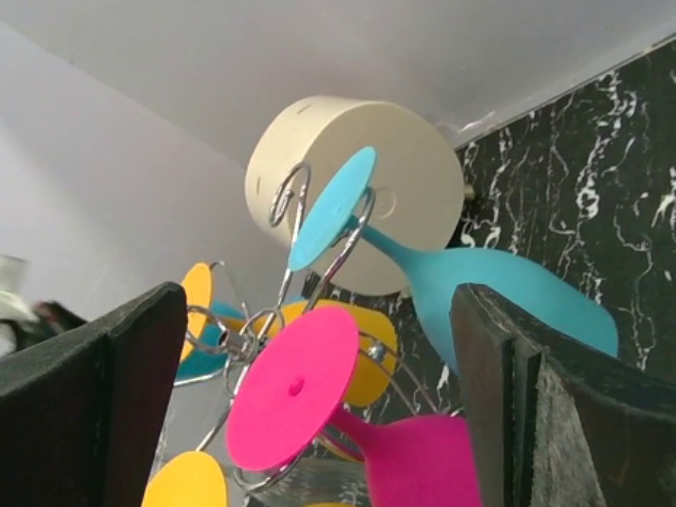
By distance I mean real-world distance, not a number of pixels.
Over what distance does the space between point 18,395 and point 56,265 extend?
2.755 feet

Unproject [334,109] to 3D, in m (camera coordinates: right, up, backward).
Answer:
(-0.004, 0.166, -0.656)

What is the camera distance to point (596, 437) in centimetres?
6.9

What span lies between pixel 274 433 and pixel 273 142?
1.791 ft

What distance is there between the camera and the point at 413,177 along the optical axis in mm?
690

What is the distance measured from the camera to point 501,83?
2.502 ft

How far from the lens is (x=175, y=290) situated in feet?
0.459

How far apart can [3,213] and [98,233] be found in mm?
129

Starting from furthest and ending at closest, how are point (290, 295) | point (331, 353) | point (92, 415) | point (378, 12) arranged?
1. point (290, 295)
2. point (378, 12)
3. point (331, 353)
4. point (92, 415)

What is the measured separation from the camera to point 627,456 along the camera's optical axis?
0.204 feet

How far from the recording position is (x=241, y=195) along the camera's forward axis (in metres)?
1.045

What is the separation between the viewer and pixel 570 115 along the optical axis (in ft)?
2.249

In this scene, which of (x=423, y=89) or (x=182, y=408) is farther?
(x=182, y=408)

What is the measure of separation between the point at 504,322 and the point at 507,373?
1.2cm

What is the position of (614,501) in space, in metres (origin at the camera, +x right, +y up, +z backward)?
(0.032, -0.028, -0.066)

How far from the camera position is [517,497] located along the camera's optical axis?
99 mm

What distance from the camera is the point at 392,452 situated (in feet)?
0.891

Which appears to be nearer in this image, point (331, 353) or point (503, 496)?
point (503, 496)

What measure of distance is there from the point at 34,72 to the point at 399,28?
56.8 centimetres

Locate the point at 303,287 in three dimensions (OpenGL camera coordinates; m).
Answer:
(-0.061, -0.060, -1.036)

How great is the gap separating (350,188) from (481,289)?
15.3 cm

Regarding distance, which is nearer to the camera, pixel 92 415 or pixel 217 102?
pixel 92 415

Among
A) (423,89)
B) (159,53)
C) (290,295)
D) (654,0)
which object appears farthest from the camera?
(290,295)
